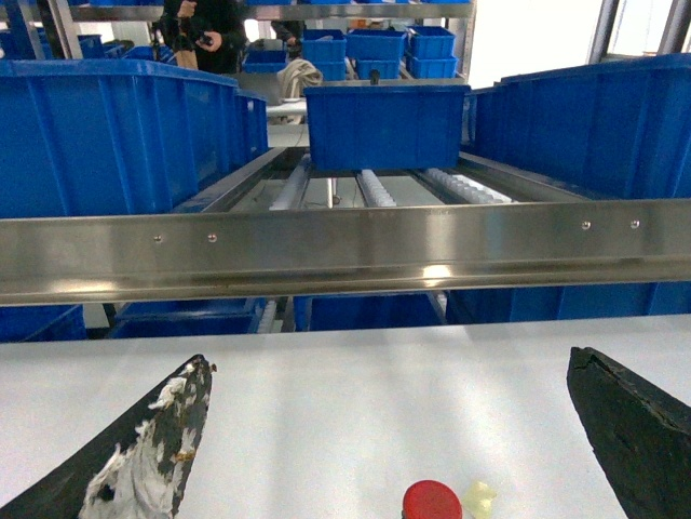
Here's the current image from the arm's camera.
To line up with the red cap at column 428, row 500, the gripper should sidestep right.
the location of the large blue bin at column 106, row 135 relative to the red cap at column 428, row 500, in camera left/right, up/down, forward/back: 294 mm left, 284 mm up and 146 mm forward
